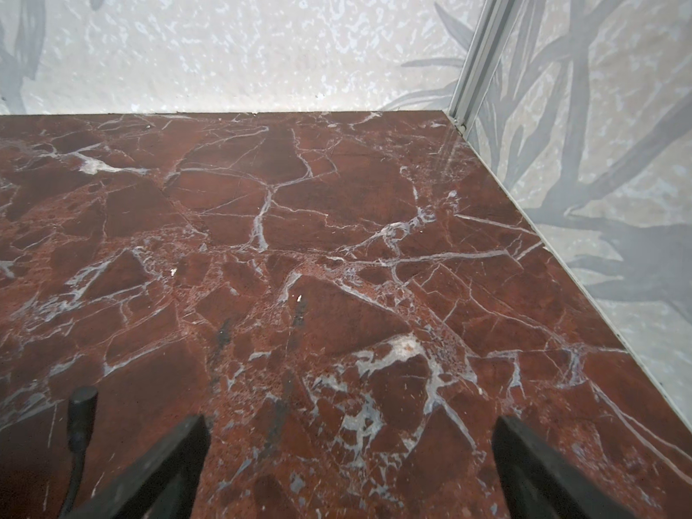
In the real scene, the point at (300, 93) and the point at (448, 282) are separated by 0.333 metres, point to point.
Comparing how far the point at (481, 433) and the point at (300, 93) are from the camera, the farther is the point at (300, 93).
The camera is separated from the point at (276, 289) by 0.232 metres.
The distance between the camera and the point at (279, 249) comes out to 0.256 metres.
